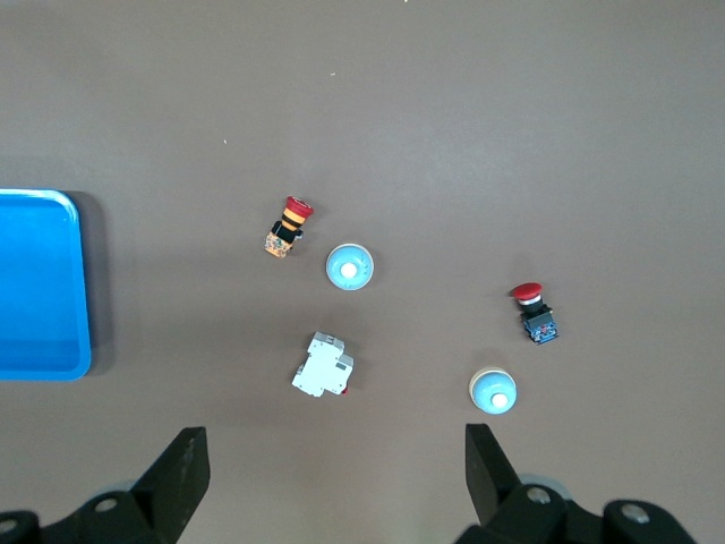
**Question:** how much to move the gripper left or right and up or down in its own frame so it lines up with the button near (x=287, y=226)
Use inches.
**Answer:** Move the gripper 3.4 in to the left and 2.9 in up.

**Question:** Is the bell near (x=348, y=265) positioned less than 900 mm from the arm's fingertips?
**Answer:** yes

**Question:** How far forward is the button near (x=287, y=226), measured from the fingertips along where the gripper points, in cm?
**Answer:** Around 42.0 cm forward.

